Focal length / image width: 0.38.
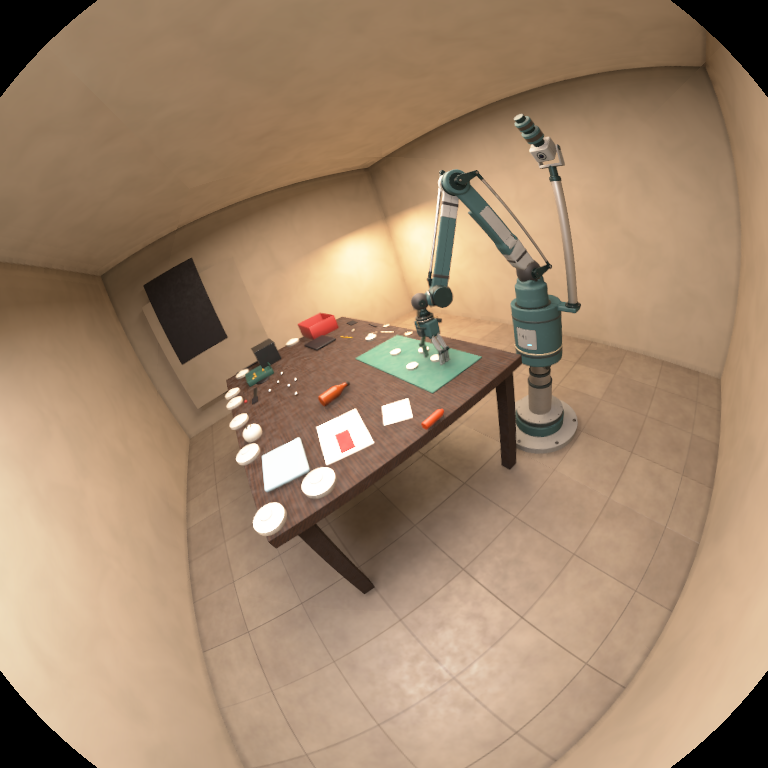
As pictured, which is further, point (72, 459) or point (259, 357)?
point (259, 357)

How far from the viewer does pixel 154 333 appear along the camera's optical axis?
2.67m

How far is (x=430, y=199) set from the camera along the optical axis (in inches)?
124.01

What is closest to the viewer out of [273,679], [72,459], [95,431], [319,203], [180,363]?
[273,679]

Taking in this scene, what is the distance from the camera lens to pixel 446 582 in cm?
115.7

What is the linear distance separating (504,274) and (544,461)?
89.11 inches

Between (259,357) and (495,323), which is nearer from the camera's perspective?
(259,357)

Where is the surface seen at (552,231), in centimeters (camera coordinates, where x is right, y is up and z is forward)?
(161.4, 146.1, 217.1)

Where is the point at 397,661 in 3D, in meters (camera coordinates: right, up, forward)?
(0.060, -1.232, 0.860)

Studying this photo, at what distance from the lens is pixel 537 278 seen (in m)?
1.25

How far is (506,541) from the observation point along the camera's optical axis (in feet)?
4.05

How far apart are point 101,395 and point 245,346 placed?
78.13 inches

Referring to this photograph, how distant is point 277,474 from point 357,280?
3641 millimetres

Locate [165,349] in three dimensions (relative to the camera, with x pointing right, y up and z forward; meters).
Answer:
(-2.661, 0.420, 2.801)

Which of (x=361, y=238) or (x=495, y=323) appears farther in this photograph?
(x=361, y=238)

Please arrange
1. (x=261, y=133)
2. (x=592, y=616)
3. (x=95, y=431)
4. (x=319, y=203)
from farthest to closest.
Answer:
(x=319, y=203)
(x=261, y=133)
(x=95, y=431)
(x=592, y=616)

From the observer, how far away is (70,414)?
106.3cm

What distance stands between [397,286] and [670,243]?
12.753 ft

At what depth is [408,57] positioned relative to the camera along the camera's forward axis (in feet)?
2.95

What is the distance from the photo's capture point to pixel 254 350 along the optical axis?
2226 mm

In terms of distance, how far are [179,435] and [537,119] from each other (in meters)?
5.23

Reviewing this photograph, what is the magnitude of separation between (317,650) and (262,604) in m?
0.47

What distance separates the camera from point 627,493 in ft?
3.68
